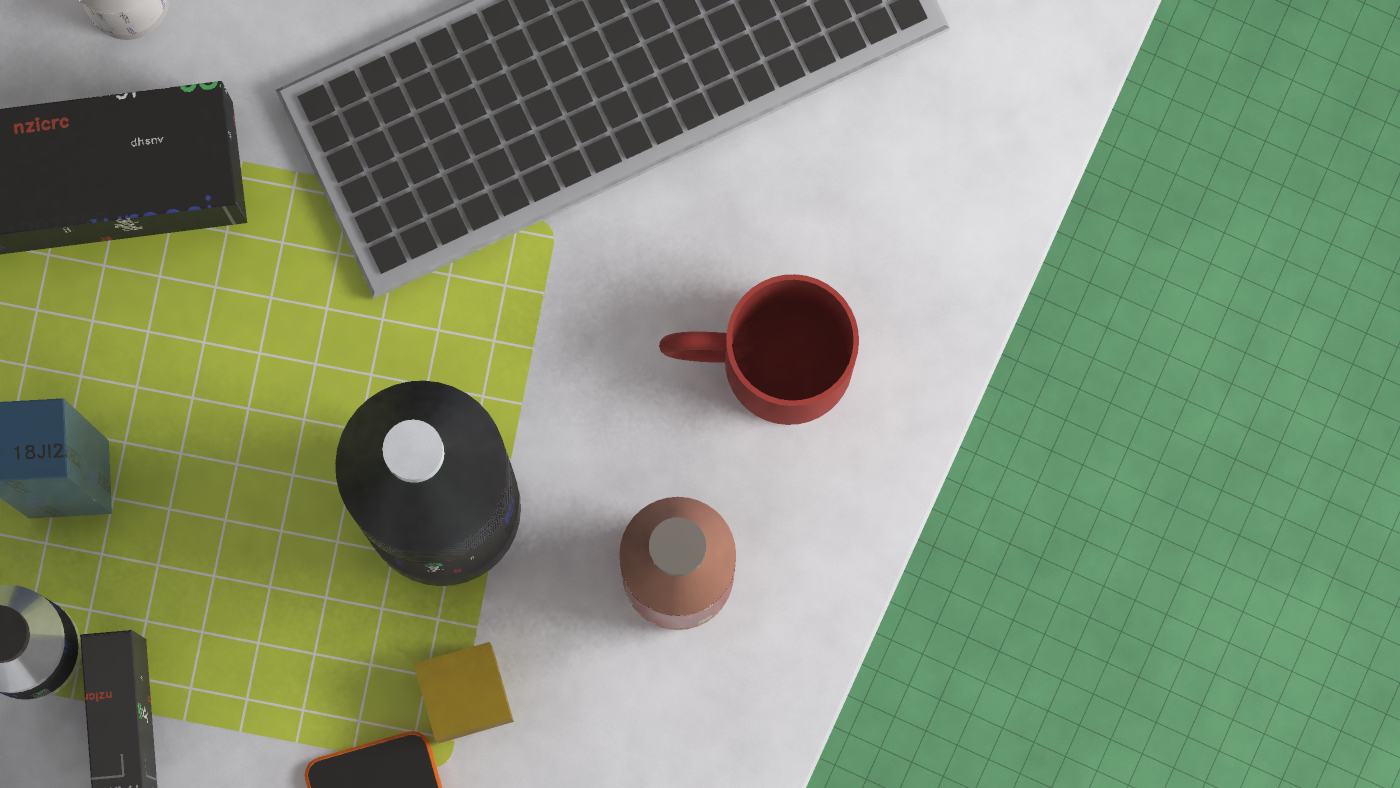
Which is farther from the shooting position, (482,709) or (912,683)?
(912,683)

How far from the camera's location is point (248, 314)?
9.356ft

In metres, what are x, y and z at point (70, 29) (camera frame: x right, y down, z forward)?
(-0.356, -0.206, 2.870)

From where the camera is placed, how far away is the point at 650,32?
2854 mm

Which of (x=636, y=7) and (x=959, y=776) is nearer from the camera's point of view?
(x=636, y=7)

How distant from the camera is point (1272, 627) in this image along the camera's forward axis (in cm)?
352.1

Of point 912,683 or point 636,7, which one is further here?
point 912,683

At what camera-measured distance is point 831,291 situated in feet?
9.055

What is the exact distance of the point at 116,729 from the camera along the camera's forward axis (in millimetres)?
2750

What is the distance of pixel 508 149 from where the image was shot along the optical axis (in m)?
2.849

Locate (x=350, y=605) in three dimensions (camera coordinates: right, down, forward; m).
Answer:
(-0.195, 0.118, 2.833)

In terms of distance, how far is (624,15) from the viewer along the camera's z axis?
9.376ft

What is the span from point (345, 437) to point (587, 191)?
0.302m

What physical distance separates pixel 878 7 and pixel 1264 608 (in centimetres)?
81.2

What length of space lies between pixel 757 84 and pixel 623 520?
0.256 meters

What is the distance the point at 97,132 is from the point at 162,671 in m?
0.302

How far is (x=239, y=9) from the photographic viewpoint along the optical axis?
287.2 cm
